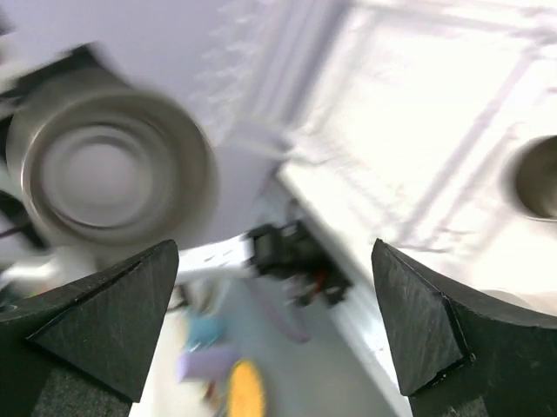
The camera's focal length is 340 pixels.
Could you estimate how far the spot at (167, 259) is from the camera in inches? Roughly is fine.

5

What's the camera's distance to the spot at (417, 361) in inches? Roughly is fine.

4

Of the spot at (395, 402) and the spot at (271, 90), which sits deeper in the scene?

spot at (271, 90)

